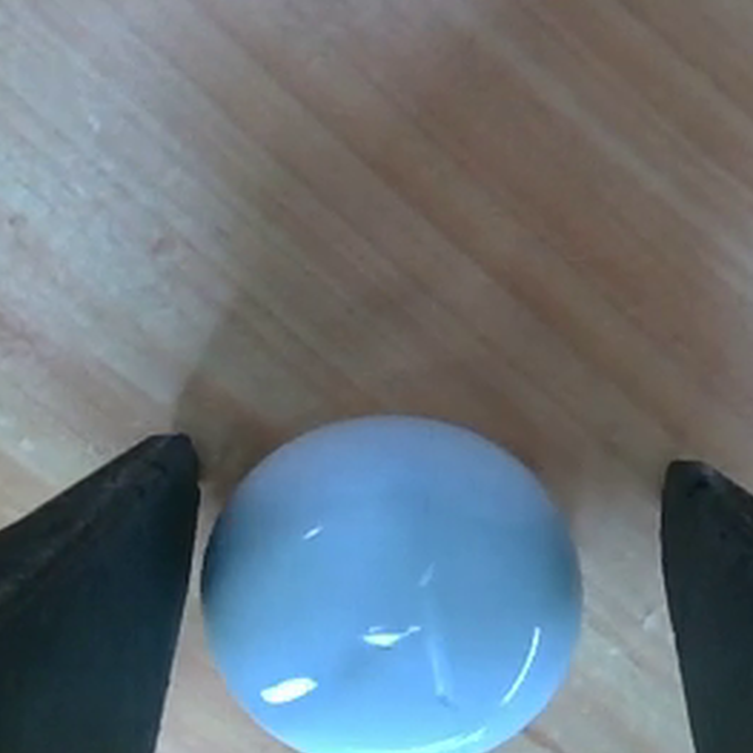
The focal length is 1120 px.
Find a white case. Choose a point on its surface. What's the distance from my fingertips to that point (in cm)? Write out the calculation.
Where the fingertips would meet: pixel (421, 478), depth ≈ 14.9 cm
White case: pixel (387, 596), depth ≈ 12.8 cm
Forward = object depth - fingertip depth = 12.8 - 14.9 = -2.1 cm
Right of the fingertips ≈ -0.4 cm
Down from the fingertips ≈ 1.1 cm
Straight-line distance = sqrt(forward^2 + right^2 + down^2) = sqrt((-2.1)^2 + (-0.4)^2 + 1.1^2) = 2.4 cm
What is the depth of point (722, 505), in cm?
12.1
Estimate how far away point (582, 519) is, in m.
0.15
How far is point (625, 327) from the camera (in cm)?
14.5
